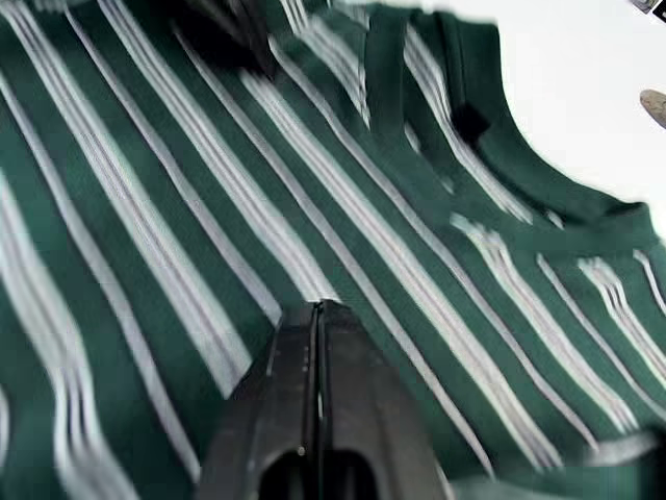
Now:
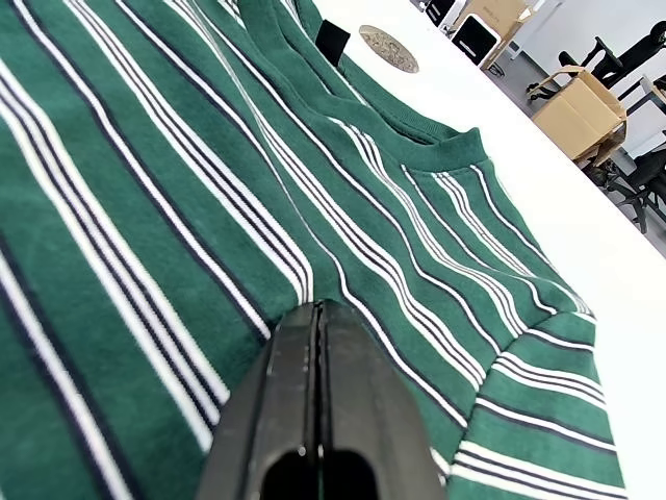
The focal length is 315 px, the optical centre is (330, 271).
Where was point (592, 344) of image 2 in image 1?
out of view
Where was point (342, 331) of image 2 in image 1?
on the gripper
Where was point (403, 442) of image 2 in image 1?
on the gripper
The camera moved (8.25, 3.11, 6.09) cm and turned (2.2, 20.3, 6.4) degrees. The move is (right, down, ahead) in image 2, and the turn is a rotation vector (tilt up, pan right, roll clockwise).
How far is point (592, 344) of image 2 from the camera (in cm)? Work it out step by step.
Match in image 1: out of view, so can't triangulate
Depth ≈ 14.6 cm
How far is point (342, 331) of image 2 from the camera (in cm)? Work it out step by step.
Match in image 1: it moves with the camera, so can't triangulate
Depth ≈ 7.8 cm
